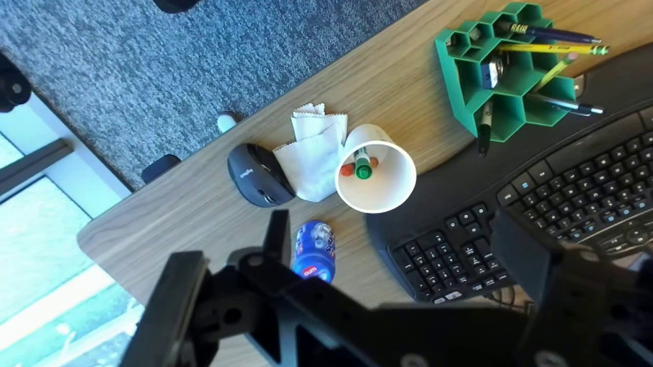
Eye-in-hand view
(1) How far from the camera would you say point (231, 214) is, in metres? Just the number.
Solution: 0.561
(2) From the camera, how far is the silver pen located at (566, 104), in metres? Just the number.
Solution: 0.392
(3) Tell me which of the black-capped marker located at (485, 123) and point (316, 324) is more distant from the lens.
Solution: black-capped marker located at (485, 123)
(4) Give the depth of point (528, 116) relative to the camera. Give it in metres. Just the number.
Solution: 0.408
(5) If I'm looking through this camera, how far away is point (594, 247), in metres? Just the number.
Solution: 0.496
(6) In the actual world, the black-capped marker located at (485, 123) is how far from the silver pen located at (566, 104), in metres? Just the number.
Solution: 0.080
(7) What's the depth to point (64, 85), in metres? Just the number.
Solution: 1.216
